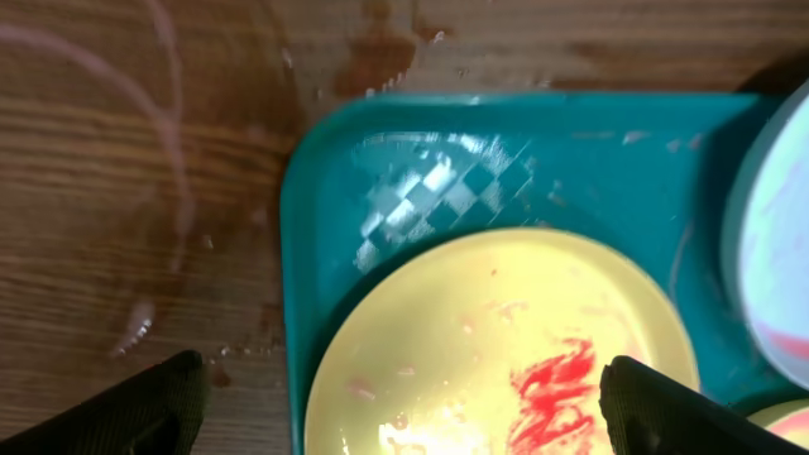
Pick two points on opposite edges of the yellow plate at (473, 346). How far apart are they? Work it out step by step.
Actual span ≈ 17.0 cm
Edge pixels: (333, 341), (688, 341)
Span in pixels = 688 - 333 = 355 px
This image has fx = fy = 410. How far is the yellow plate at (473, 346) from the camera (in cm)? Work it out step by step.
Distance = focal length · actual span / span in pixels = 410 · 17.0 / 355 = 19.6 cm
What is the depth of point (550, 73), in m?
0.20
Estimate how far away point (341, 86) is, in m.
0.18
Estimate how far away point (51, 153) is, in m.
0.17
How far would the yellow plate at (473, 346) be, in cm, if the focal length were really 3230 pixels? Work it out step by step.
Distance = focal length · actual span / span in pixels = 3230 · 17.0 / 355 = 154.7 cm
